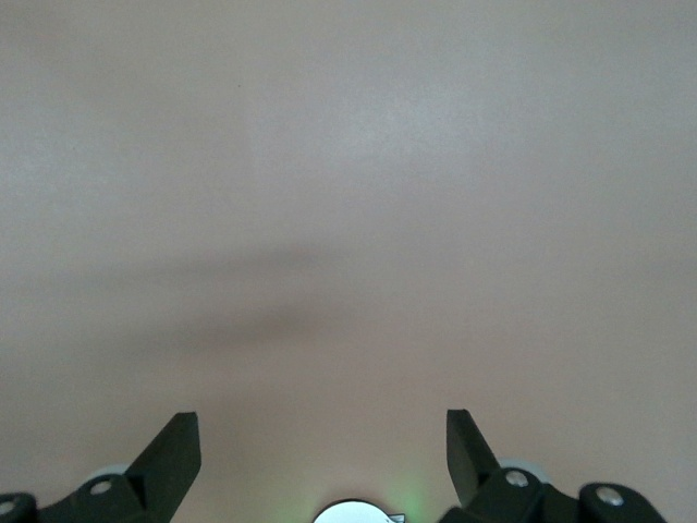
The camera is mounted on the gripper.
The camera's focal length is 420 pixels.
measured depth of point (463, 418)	14 cm
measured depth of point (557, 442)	70 cm
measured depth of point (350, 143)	60 cm
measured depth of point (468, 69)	58 cm
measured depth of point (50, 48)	55 cm
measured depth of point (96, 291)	62 cm
